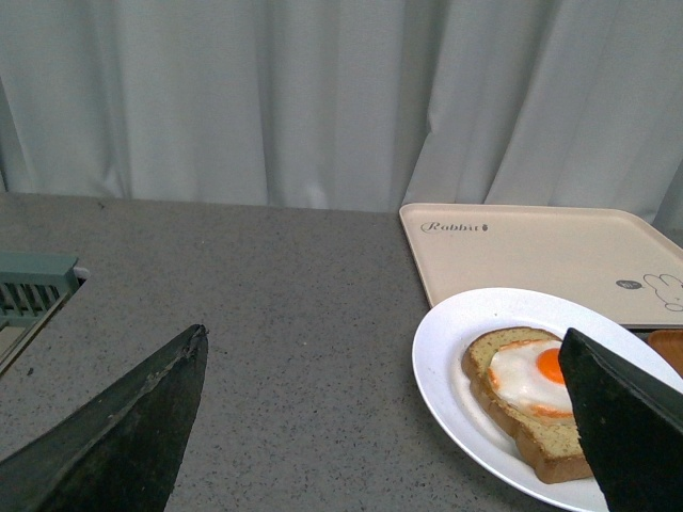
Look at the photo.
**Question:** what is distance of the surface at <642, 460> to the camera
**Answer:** 7.4cm.

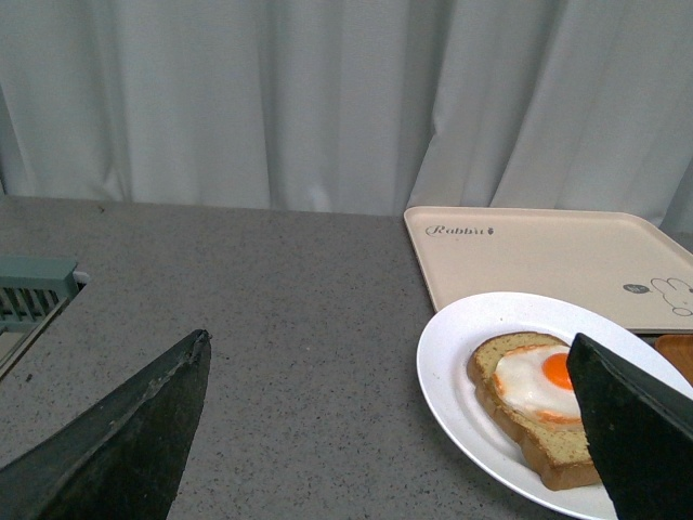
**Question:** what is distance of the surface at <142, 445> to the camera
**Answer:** 7.1cm.

